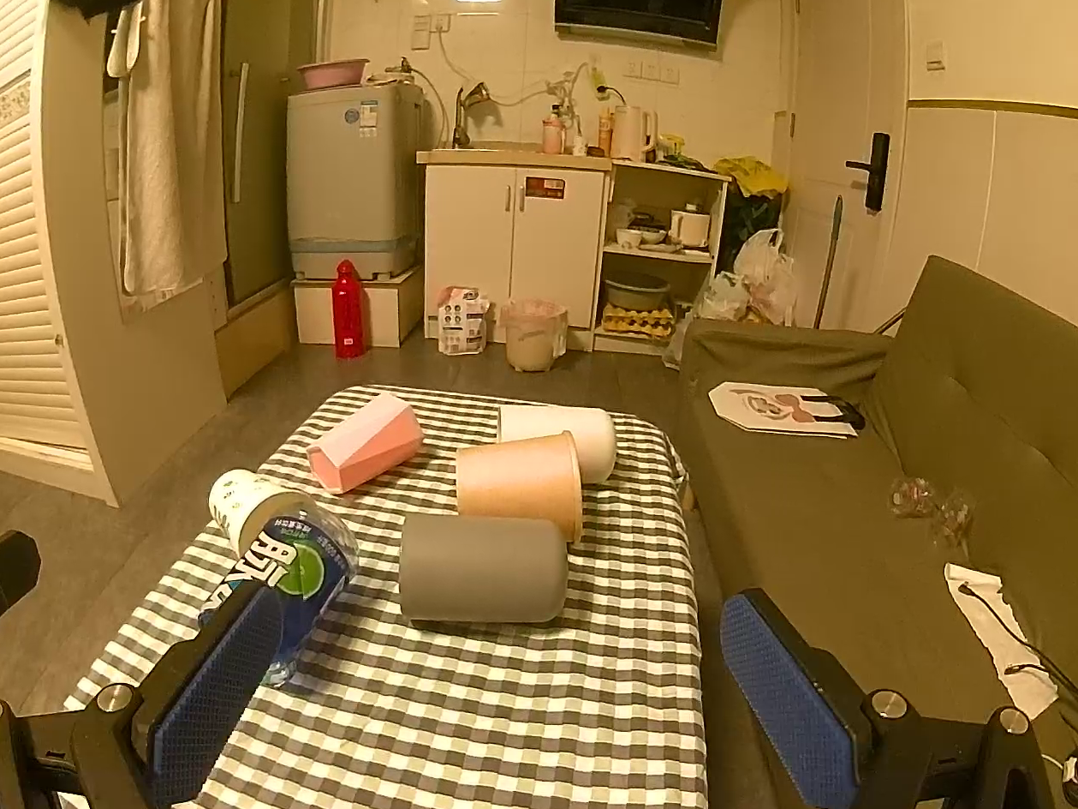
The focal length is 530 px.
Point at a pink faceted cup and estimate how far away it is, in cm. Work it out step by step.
Location: (369, 440)
Endpoints: (316, 476), (414, 414)
Size in pixels = sqrt((414 - 316)^2 + (476 - 414)^2) = 116 px
Physical size ≈ 10.6 cm
Depth = focal length * physical size / size in pixels = 530 * 10.6 / 116 = 48.4 cm
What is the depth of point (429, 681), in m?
0.296
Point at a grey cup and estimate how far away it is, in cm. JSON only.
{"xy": [482, 568], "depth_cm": 30.9}
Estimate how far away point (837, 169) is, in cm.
143.7
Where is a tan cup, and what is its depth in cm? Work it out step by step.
Location: (522, 473)
Endpoints: (456, 487), (581, 487)
Size in pixels = 581 - 456 = 125 px
Physical size ≈ 8.9 cm
Depth = focal length * physical size / size in pixels = 530 * 8.9 / 125 = 37.7 cm
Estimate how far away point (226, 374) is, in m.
1.680
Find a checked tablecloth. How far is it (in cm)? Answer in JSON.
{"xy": [471, 765], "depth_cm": 24.7}
